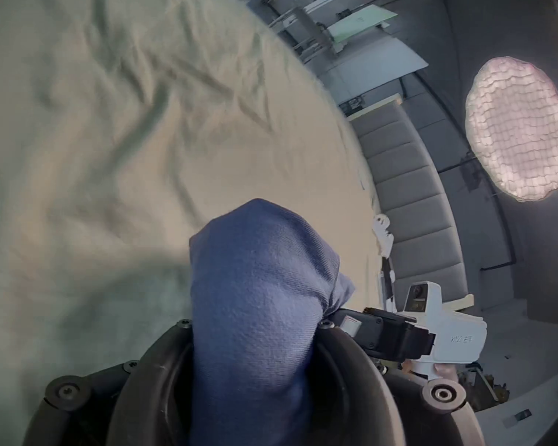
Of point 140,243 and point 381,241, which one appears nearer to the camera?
point 140,243

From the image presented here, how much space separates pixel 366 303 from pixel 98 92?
59.9 cm

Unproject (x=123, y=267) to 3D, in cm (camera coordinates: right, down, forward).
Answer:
(-8.9, 2.6, 9.7)

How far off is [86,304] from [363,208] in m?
0.755

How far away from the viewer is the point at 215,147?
0.620ft

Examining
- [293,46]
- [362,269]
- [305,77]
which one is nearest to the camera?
[362,269]

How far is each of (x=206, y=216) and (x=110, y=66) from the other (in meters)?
0.162

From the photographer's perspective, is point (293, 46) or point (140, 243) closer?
point (140, 243)

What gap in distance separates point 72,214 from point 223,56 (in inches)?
12.25

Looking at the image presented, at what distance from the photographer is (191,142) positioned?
0.165 meters

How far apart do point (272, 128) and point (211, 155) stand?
0.154 metres

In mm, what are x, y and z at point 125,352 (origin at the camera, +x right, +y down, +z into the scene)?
(-83, 74, 80)

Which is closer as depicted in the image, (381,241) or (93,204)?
(93,204)

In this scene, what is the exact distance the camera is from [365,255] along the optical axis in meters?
0.560

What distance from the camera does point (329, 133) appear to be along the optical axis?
0.624 meters

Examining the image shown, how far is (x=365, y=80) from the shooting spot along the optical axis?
7.635 ft

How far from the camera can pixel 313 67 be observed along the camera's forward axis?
3.184 meters

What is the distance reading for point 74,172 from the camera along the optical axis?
81 millimetres

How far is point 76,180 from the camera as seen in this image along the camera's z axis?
81mm

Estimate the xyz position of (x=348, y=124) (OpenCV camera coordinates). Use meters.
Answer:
(0.428, -0.586, 1.141)

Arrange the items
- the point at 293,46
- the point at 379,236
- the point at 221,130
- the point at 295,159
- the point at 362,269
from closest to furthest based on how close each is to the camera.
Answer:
the point at 221,130 < the point at 295,159 < the point at 362,269 < the point at 379,236 < the point at 293,46

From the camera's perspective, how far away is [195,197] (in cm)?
15.6

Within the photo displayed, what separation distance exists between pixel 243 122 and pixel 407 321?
11.82 inches
